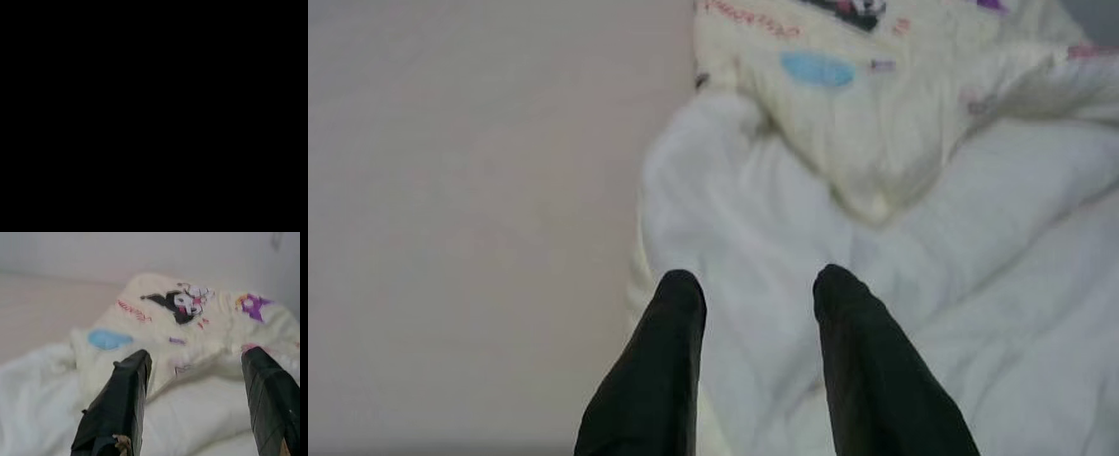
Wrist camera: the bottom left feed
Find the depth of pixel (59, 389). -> 466 mm
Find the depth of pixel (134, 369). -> 86 mm
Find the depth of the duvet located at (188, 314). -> 791 mm
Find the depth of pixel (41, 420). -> 417 mm
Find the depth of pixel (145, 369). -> 98 mm
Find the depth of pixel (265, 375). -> 81 mm
